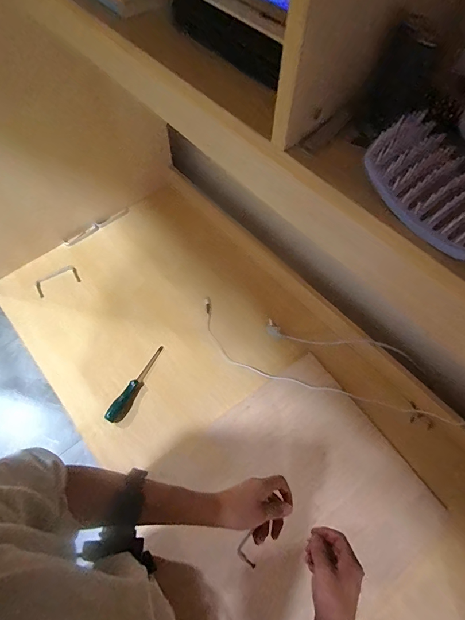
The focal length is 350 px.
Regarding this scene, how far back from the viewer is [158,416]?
2.460ft

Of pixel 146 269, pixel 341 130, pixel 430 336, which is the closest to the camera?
pixel 341 130

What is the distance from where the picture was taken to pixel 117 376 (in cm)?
77.4

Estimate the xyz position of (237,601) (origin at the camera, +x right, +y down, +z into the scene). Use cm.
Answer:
(0.9, 48.8, 58.7)

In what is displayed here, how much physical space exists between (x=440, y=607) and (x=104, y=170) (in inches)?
50.06

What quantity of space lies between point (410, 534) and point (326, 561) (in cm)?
27.6

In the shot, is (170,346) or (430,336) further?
(170,346)

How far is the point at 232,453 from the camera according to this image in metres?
0.700

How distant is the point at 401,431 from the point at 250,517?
0.408 meters

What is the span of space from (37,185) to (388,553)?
1.222m

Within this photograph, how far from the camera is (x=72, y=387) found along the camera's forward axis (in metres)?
0.776

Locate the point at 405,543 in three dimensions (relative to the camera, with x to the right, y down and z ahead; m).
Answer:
(0.314, 0.426, 0.637)

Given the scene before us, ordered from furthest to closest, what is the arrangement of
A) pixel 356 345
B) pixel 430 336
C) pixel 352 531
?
pixel 356 345
pixel 430 336
pixel 352 531

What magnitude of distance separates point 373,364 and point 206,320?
39.1 centimetres

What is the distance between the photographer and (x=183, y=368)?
79.5cm

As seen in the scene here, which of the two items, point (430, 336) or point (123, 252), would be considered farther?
point (123, 252)

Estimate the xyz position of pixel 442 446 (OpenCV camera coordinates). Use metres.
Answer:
(0.417, 0.271, 0.696)

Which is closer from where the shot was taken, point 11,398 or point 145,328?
point 145,328

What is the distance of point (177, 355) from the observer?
80.8 centimetres

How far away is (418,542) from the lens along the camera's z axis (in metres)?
0.639

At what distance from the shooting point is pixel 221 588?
1.970ft

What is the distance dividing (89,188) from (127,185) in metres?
0.114

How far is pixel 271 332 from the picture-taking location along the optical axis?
32.18 inches
